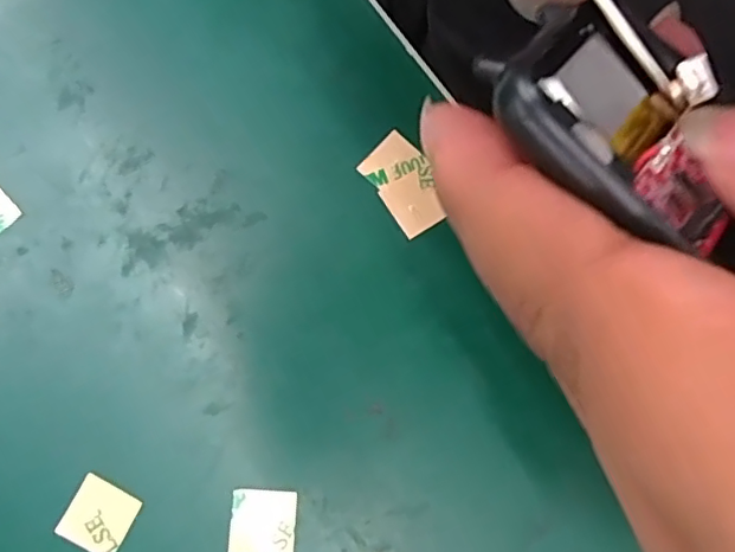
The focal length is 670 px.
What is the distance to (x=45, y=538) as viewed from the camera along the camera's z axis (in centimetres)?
15.5

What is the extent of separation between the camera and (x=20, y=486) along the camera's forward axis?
15.8 centimetres

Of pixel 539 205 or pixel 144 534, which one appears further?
pixel 144 534

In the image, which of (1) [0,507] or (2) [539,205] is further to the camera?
(1) [0,507]

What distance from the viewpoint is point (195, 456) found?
0.532ft

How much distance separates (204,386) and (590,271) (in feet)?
0.37

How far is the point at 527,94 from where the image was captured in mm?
91

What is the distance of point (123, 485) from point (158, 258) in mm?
56

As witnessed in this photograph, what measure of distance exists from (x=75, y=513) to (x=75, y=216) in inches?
2.92

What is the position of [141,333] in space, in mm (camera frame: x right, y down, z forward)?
(-57, 15, 168)

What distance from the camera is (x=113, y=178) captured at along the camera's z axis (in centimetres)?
17.6

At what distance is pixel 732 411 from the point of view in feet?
0.23

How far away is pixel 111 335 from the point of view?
16.7cm

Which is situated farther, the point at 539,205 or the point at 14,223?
the point at 14,223

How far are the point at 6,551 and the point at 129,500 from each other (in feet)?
0.10

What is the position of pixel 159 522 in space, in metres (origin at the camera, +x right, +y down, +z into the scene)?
(-0.050, 0.059, 0.158)

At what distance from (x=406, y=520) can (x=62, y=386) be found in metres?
0.09

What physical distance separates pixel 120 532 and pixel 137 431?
0.92 inches

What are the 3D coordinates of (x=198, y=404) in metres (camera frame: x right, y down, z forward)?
(-0.042, 0.032, 0.165)

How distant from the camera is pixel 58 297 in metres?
0.17

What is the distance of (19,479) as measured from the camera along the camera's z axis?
0.16 metres
